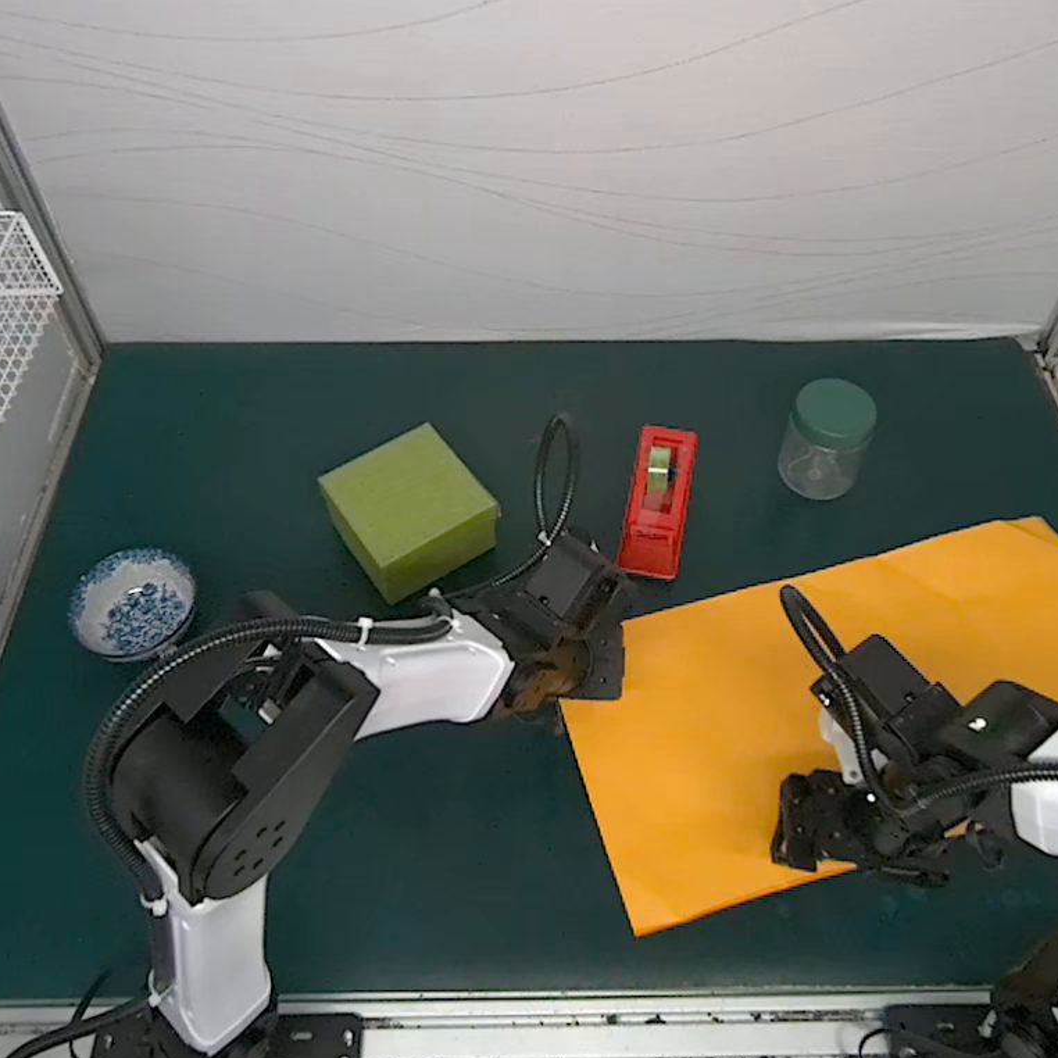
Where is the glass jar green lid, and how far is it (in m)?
(826, 428), 1.035 m
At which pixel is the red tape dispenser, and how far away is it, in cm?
(654, 540), 99.3 cm
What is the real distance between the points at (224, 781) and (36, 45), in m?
0.805
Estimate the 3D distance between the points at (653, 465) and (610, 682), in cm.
25.8
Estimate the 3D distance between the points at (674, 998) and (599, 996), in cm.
5.9
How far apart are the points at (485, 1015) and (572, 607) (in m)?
0.325
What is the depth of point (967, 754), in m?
0.591
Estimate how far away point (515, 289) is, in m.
1.195
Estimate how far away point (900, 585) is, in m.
1.027
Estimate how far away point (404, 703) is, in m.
0.591
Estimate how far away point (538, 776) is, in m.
0.907
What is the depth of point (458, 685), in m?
0.638
